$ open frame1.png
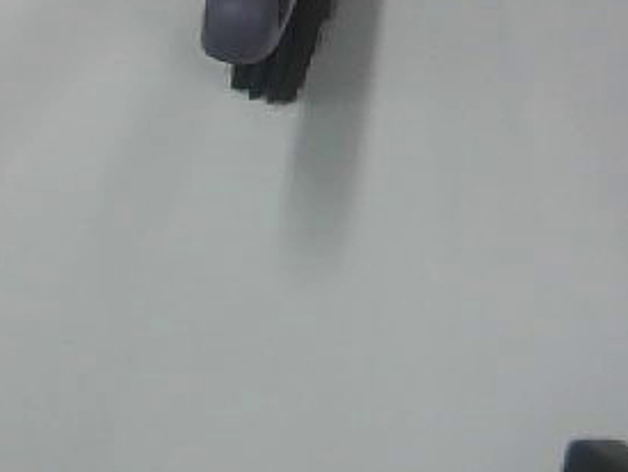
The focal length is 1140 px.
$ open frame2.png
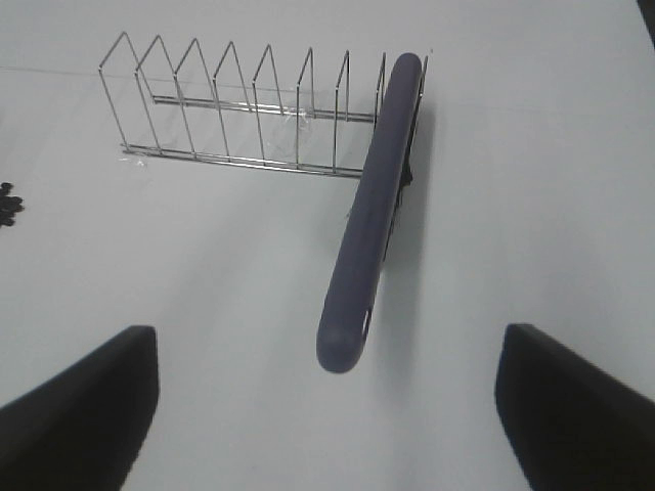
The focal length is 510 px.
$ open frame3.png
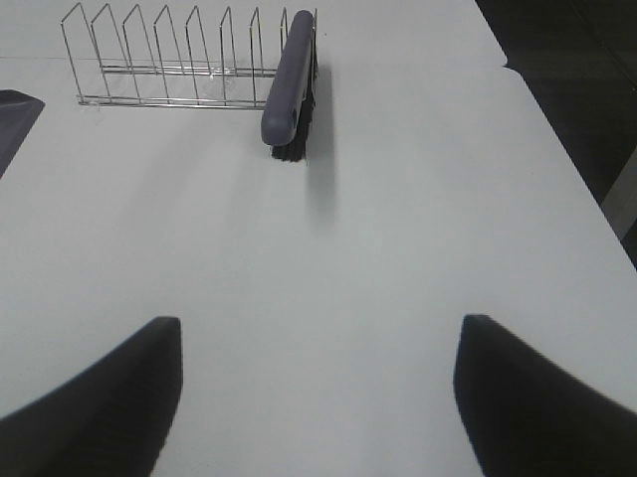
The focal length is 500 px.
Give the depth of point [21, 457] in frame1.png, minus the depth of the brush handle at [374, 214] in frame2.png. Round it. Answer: 7 centimeters.
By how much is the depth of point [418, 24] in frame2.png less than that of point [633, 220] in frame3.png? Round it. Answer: 68 centimeters.
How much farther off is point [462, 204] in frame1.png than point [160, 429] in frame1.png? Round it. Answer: 11 centimeters.
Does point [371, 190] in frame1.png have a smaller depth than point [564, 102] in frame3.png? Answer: Yes.
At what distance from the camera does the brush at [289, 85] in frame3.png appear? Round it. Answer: 45 centimeters.
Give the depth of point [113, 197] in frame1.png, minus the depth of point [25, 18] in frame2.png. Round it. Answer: -16 centimeters.
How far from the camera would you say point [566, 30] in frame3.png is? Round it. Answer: 273 centimeters.
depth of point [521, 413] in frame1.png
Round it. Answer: 44 centimeters.
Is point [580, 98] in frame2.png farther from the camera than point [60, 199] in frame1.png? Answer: Yes.
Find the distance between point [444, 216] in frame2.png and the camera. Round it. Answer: 49 centimeters.
